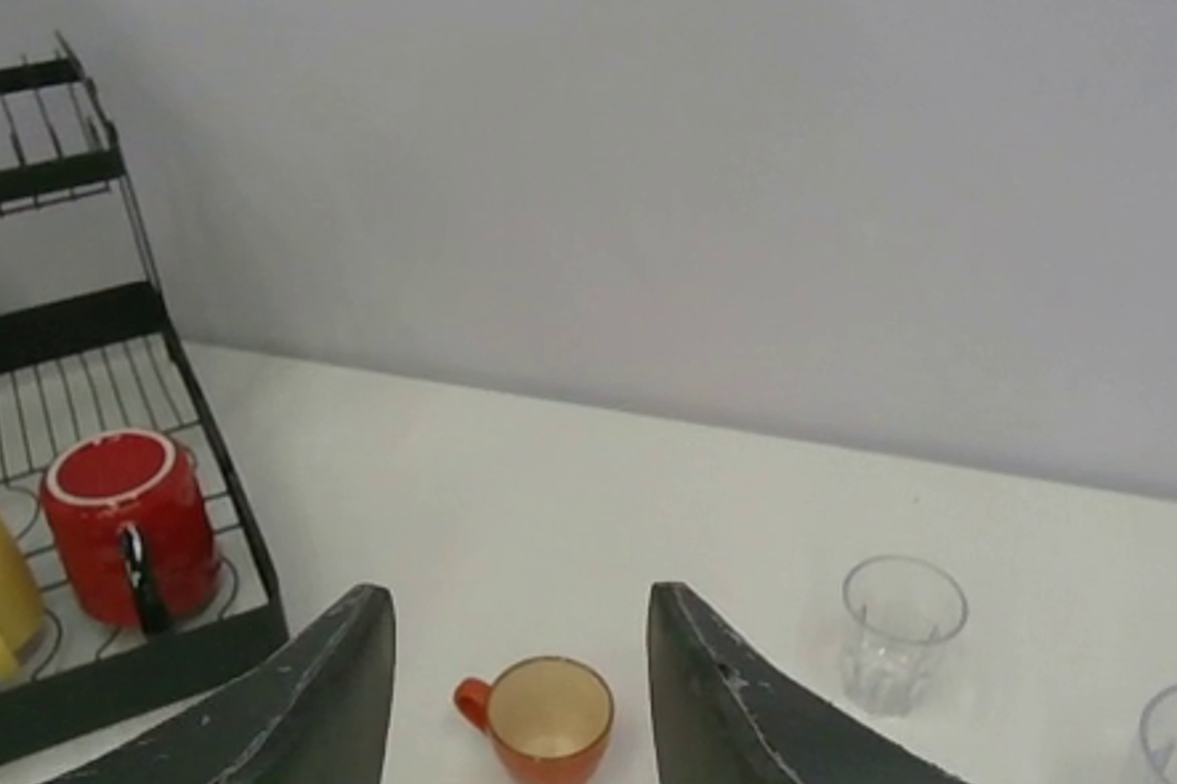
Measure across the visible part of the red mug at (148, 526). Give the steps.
True span ≈ 8.2 cm
Edge pixels: (62, 555), (205, 508)
Span in pixels = sqrt((205 - 62)^2 + (555 - 508)^2) = 151 px
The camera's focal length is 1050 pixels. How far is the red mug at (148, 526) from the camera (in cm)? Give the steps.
Distance = focal length * true span / span in pixels = 1050 * 8.2 / 151 = 57.0 cm
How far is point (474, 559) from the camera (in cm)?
68.0
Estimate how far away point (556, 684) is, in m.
0.534
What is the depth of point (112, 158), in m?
0.605
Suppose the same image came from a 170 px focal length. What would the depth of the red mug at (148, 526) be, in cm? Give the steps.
Distance = focal length * true span / span in pixels = 170 * 8.2 / 151 = 9.2 cm
